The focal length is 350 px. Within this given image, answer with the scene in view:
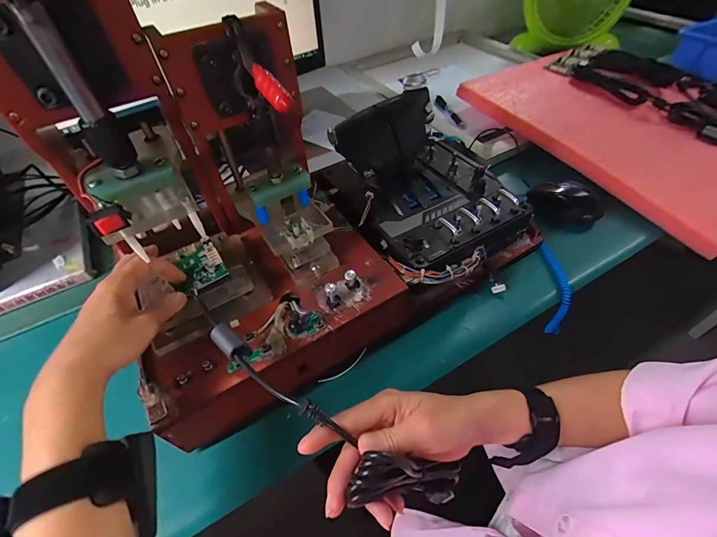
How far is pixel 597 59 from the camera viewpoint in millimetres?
727

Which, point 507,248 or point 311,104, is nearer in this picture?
point 507,248

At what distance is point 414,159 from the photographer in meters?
0.500

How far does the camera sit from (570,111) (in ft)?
2.190

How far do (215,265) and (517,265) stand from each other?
1.192ft

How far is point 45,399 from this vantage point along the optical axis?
0.208 meters

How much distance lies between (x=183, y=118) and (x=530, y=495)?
44.2 centimetres

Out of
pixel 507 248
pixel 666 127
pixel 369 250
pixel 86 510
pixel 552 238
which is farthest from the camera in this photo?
pixel 666 127

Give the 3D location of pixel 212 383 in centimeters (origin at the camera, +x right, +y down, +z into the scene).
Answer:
(-12.4, 9.8, 29.5)

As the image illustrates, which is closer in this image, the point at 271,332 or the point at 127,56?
the point at 127,56

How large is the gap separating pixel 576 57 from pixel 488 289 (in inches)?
26.10

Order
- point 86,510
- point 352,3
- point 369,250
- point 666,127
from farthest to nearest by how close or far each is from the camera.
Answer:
1. point 352,3
2. point 666,127
3. point 369,250
4. point 86,510

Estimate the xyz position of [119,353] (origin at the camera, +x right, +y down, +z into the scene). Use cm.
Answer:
(-16.7, 5.9, 24.3)

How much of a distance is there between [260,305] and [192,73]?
0.204m

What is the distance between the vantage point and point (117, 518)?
193mm

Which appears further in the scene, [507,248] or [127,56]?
[507,248]

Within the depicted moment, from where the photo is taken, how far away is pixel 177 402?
28.4 centimetres

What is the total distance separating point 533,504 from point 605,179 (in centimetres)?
46.4

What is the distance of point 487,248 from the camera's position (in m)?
0.417

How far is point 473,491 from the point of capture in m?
0.476

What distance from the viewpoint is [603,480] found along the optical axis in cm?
25.1

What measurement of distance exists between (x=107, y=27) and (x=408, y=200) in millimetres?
319

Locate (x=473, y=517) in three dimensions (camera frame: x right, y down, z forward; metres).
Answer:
(0.155, 0.334, 0.468)
